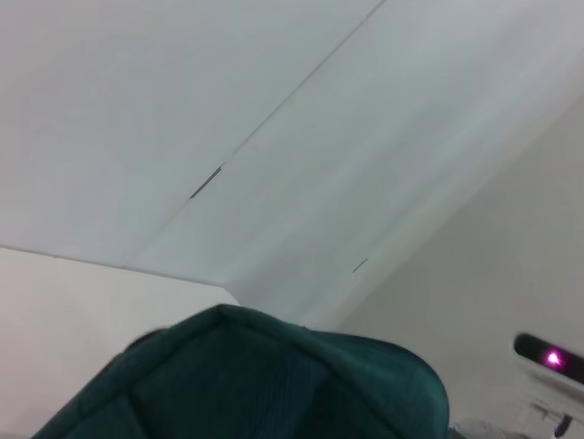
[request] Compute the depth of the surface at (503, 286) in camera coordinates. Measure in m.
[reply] 1.635 m.
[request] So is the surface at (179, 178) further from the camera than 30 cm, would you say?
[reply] yes
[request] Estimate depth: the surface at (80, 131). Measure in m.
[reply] It's roughly 0.465 m from the lens.
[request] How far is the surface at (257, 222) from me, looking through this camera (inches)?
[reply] Depth: 31.6 in.
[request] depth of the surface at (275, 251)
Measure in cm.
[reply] About 93.1 cm from the camera.
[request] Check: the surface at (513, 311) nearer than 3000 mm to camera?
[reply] yes
